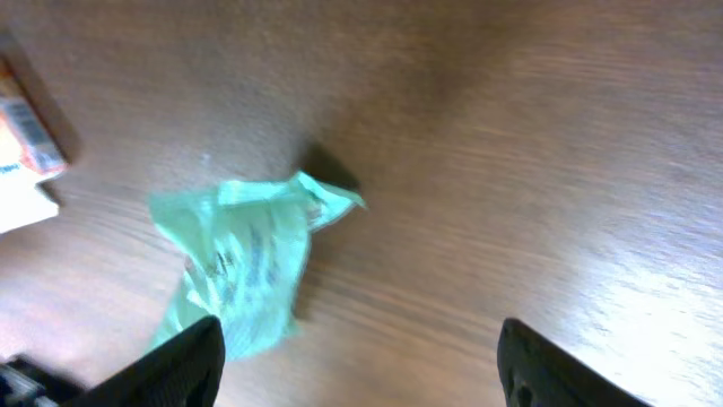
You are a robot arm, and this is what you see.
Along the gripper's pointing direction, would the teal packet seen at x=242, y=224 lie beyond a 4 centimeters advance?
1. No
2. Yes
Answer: 2
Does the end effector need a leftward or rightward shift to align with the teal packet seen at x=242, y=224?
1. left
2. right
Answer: 1
